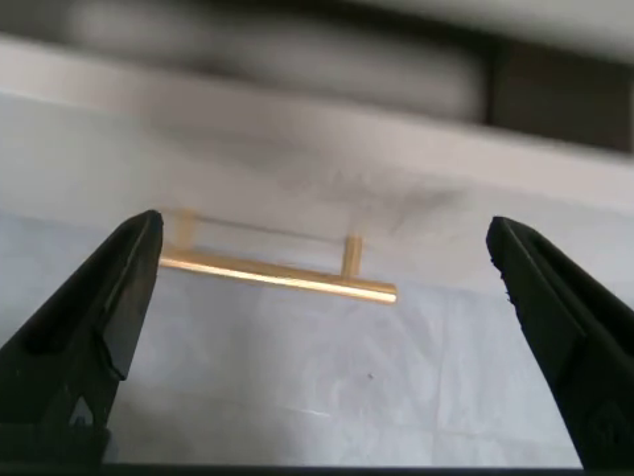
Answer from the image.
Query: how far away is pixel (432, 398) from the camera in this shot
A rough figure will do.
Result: About 69 cm.
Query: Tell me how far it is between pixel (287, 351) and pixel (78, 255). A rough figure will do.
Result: About 34 cm.
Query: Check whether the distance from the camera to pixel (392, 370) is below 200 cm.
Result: Yes.
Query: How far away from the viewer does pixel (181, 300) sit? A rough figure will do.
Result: About 65 cm.
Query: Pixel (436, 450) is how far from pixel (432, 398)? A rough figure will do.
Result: About 8 cm.
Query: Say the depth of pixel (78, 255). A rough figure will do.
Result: About 63 cm.
